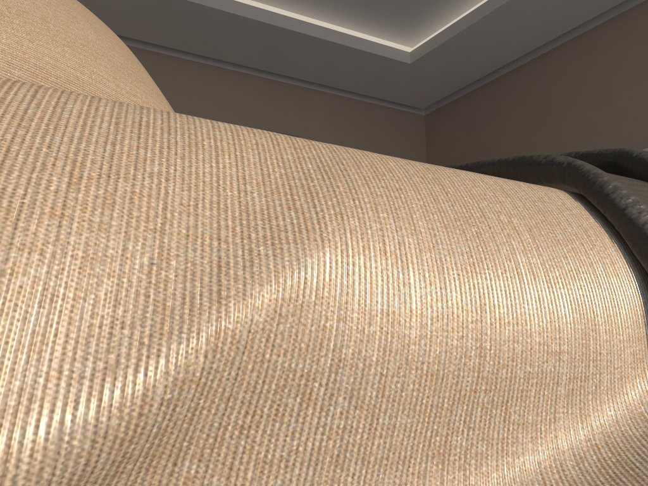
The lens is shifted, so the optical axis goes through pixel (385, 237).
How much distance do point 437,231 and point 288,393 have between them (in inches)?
4.9

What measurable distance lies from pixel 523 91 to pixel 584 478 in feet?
12.7

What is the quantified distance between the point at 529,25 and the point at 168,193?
12.0 feet

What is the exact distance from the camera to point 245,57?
12.4 ft

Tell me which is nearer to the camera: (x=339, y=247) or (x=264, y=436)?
(x=264, y=436)

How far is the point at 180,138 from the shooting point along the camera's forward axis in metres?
0.27

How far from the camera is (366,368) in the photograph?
0.82ft

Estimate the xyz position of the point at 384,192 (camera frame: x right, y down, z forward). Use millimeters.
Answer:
(0, -25, 309)

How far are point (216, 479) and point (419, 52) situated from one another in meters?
3.88

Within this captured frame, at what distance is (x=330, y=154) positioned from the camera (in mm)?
328

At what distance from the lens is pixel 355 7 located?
357 cm

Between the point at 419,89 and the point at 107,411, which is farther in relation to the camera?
the point at 419,89

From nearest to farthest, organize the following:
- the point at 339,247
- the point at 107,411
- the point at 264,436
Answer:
the point at 107,411 < the point at 264,436 < the point at 339,247

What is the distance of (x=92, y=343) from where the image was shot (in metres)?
0.19

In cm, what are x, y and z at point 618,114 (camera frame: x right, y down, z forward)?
(139, -73, 331)

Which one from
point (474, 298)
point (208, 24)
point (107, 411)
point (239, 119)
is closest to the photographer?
point (107, 411)

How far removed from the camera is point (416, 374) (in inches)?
10.5

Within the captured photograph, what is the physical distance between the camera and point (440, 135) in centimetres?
452

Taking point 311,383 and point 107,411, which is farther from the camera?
point 311,383

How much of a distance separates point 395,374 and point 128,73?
594mm

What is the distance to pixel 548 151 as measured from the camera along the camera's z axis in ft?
12.0

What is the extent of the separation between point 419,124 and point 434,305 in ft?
14.7

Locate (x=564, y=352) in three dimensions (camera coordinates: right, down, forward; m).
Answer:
(0.10, 0.07, 0.32)
